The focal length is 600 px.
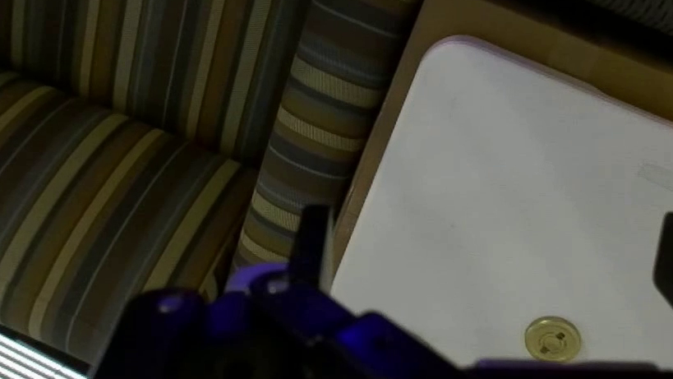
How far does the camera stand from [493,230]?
706 mm

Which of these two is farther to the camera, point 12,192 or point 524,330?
point 12,192

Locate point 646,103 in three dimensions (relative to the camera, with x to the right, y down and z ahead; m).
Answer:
(0.340, -0.093, 0.632)

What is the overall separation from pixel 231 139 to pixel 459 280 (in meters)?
0.478

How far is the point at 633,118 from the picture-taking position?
61.0cm

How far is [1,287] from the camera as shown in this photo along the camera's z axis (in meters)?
0.915

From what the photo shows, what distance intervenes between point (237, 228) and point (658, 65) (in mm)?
627

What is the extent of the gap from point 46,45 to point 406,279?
752 mm

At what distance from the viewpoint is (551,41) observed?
637mm

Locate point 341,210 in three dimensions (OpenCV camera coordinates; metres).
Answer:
(0.008, 0.028, 0.824)

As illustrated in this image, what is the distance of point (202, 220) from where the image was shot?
940 millimetres

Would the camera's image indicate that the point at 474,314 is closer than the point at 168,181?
Yes

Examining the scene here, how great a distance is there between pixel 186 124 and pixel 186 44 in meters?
0.137

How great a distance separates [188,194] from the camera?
3.147ft

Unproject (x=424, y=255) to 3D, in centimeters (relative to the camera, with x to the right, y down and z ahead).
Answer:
(11.0, 8.2, 74.7)

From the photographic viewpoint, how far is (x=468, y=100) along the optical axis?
0.649 meters

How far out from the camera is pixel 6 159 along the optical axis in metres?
0.955

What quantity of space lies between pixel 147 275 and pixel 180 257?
0.050 meters

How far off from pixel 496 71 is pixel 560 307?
307mm

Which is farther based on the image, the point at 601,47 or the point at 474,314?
the point at 474,314

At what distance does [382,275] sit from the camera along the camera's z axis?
30.59 inches

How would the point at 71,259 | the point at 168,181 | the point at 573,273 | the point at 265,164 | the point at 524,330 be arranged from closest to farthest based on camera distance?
the point at 573,273, the point at 524,330, the point at 265,164, the point at 71,259, the point at 168,181

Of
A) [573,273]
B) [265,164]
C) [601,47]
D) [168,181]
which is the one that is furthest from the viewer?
[168,181]
